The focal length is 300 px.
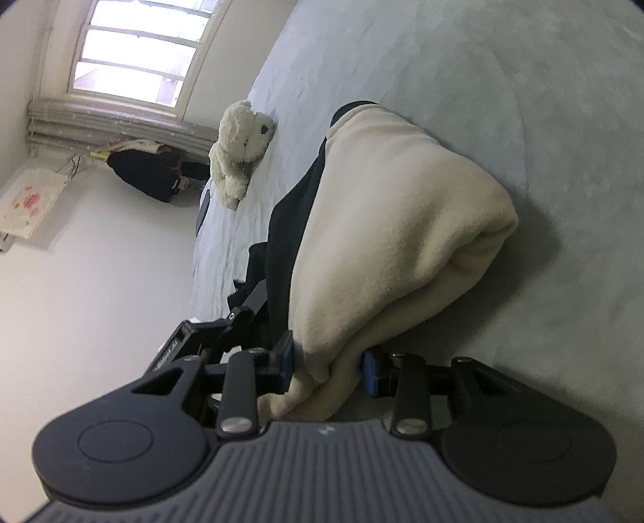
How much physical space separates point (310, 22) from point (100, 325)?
6.562ft

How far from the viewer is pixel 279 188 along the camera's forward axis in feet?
1.534

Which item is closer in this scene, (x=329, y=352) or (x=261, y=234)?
(x=329, y=352)

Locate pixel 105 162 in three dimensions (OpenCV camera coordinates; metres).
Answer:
(-2.135, -1.019, 2.201)

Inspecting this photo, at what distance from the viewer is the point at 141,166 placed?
216.9 cm

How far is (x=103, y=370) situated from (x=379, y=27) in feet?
6.619

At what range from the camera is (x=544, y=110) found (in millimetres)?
112

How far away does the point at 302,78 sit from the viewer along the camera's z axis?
53.0cm

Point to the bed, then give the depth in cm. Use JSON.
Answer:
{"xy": [503, 81], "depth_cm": 13.6}

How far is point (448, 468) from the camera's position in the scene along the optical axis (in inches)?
1.75

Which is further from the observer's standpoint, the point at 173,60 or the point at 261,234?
the point at 173,60

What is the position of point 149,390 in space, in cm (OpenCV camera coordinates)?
(-5.0, 3.5, 7.0)

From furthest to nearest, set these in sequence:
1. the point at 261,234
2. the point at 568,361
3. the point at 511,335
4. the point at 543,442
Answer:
the point at 261,234 → the point at 511,335 → the point at 568,361 → the point at 543,442

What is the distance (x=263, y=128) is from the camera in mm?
598

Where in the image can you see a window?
(137, 52)

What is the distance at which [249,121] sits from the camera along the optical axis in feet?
1.876

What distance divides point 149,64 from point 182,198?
1.378 meters

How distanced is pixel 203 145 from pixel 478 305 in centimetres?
281.3

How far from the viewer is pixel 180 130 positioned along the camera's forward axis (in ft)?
7.500
